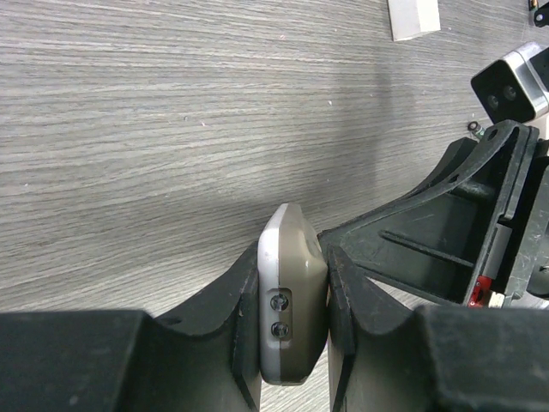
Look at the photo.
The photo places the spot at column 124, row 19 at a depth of 17.5 centimetres.
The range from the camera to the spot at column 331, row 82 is 25.3 centimetres.
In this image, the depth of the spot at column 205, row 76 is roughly 20.0 centimetres.
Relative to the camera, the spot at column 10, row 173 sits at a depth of 15.5 centimetres.
